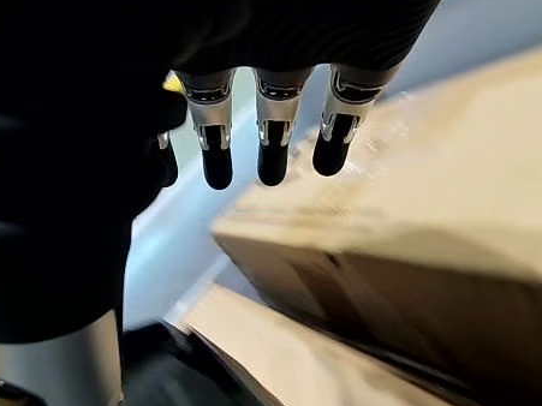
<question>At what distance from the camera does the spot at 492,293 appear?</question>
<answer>Somewhere near 4.4 inches.</answer>
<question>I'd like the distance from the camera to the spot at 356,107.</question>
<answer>Roughly 5.0 inches from the viewpoint.</answer>
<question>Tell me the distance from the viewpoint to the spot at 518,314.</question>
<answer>Roughly 4.3 inches from the viewpoint.</answer>
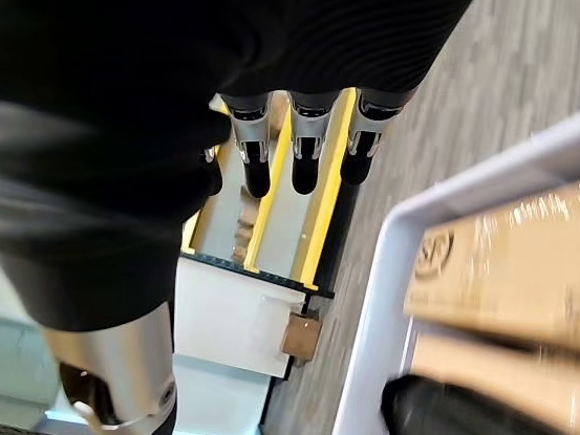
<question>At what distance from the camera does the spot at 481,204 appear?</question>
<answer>Somewhere near 16.2 inches.</answer>
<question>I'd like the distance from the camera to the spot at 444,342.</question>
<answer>Roughly 17.2 inches from the viewpoint.</answer>
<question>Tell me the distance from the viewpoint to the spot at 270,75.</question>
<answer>Roughly 3.4 inches from the viewpoint.</answer>
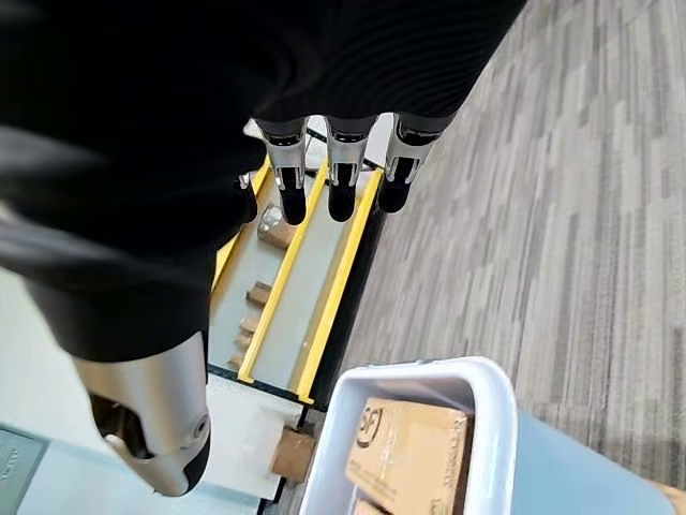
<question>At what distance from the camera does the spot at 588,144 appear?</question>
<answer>Somewhere near 33.8 inches.</answer>
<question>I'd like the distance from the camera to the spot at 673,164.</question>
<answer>Roughly 25.5 inches from the viewpoint.</answer>
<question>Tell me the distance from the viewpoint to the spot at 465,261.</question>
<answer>Roughly 46.7 inches from the viewpoint.</answer>
